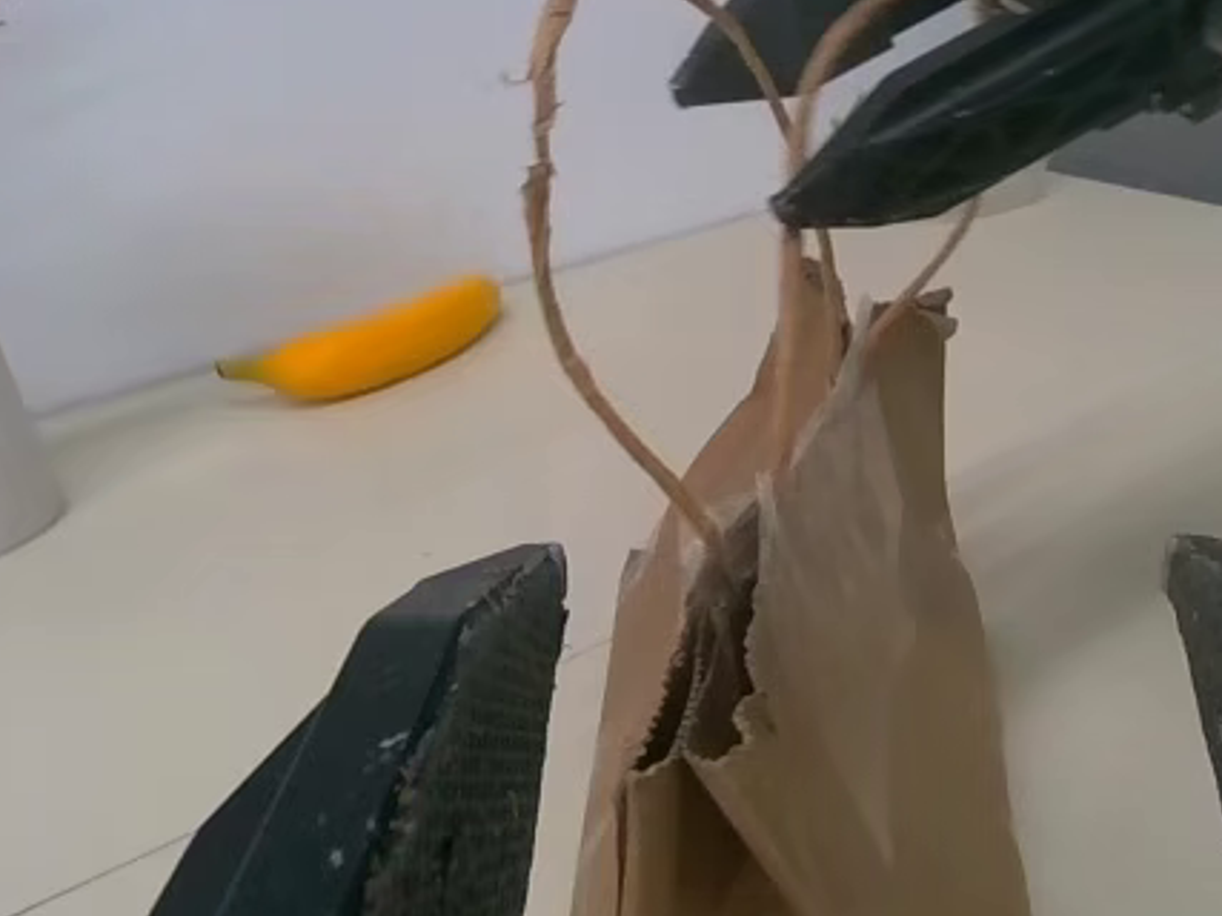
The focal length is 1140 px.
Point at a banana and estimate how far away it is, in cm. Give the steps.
Position in the image: (373, 353)
Edge pixels: (267, 385), (500, 307)
Size in the image = √((500 - 267)² + (385 - 307)²) = 246 px
Real size ≈ 13.6 cm
Depth = focal length × real size / size in the image = 1140 × 13.6 / 246 = 63.0 cm
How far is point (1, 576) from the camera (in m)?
0.479
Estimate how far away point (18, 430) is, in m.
0.506
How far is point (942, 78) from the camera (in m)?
0.185
